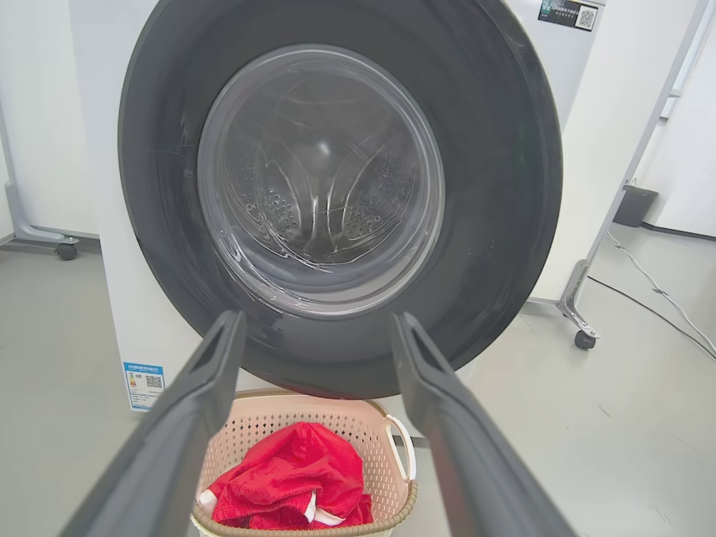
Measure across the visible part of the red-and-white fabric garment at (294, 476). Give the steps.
Physical size ≈ 18.8 cm
Edges: (212, 484), (362, 470)
Apparent size = √((362 − 212)² + (484 − 470)²) = 151 px
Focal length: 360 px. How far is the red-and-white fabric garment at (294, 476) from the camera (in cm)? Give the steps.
Depth = focal length × physical size ÷ apparent size = 360 × 18.8 ÷ 151 = 44.8 cm
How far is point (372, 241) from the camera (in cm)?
46.2
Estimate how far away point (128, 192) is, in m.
0.387
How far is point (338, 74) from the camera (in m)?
0.353
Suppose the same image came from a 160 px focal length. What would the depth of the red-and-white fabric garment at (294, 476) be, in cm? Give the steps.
Depth = focal length × physical size ÷ apparent size = 160 × 18.8 ÷ 151 = 19.9 cm
